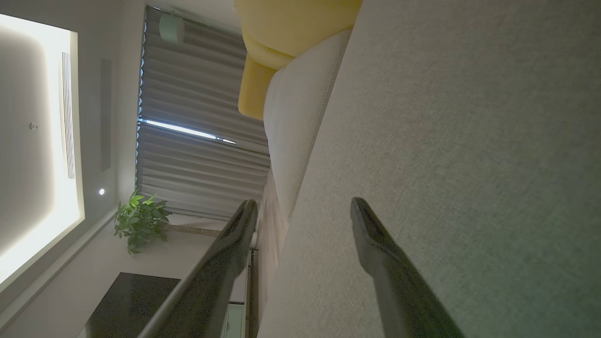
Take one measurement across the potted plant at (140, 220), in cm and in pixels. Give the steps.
Real span ≈ 66.5 cm
Edge pixels: (130, 197), (150, 240)
Apparent span = √((150 − 130)² + (240 − 197)²) = 47 px
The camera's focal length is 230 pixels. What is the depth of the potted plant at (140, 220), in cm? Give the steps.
Depth = focal length × real span / apparent span = 230 × 66.5 / 47 = 325.4 cm
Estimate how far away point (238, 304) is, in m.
2.40
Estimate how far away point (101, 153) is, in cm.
308.5
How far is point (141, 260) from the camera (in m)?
2.95
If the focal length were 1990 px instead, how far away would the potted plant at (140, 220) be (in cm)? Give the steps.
Depth = focal length × real span / apparent span = 1990 × 66.5 / 47 = 2815.6 cm
